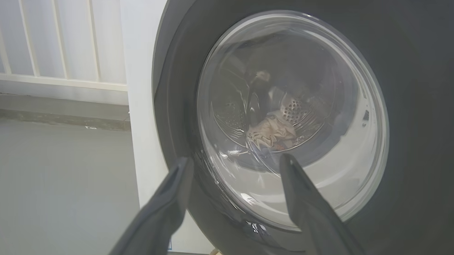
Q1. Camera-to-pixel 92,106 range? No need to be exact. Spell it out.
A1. One hundred forty-two centimetres.

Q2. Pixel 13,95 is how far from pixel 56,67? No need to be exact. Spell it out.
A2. Forty-three centimetres.

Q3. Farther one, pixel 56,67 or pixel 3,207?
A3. Pixel 56,67.

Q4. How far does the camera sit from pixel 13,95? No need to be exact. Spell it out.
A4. One hundred forty-five centimetres.

